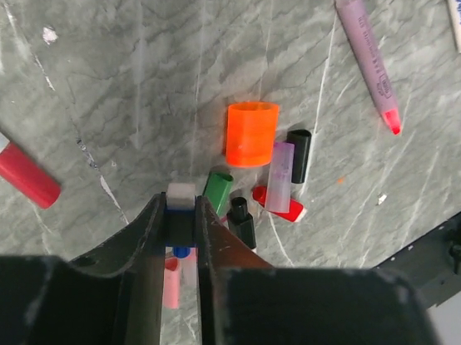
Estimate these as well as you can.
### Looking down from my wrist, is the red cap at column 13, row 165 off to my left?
yes

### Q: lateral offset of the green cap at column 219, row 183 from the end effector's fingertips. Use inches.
0.7 in to the right

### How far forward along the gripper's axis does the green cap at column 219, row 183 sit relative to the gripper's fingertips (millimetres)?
21 mm

